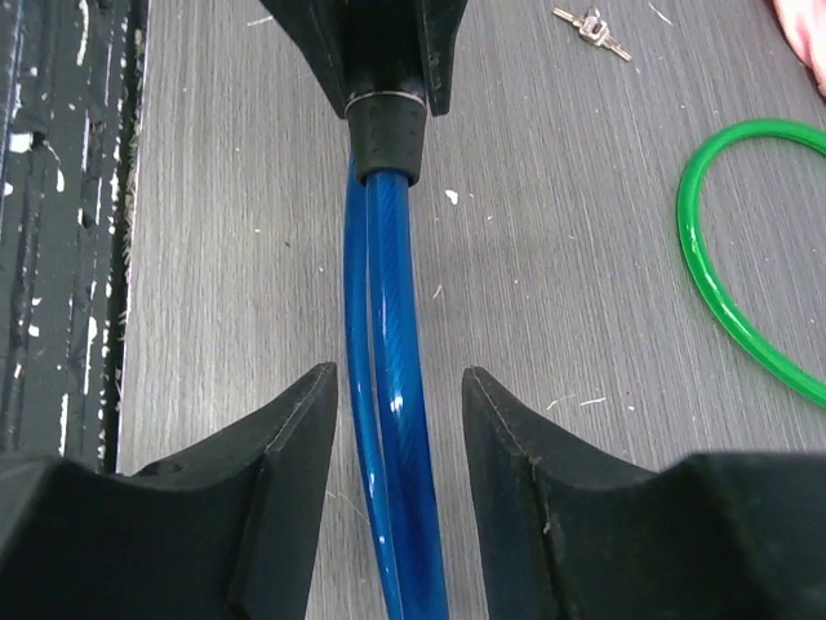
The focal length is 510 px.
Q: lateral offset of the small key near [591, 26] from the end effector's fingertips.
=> 14.0 centimeters right
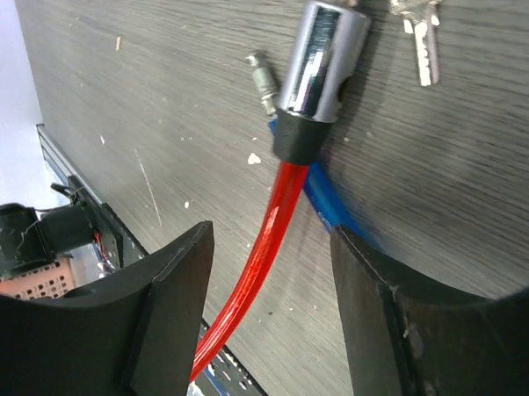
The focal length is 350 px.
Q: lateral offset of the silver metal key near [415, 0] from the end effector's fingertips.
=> 4.9 centimeters right
